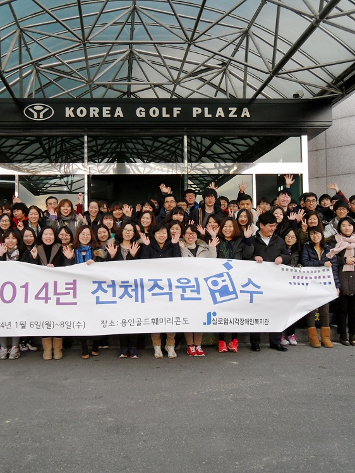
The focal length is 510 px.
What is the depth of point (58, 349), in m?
6.080
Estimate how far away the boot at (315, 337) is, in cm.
683.0
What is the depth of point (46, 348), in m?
6.080
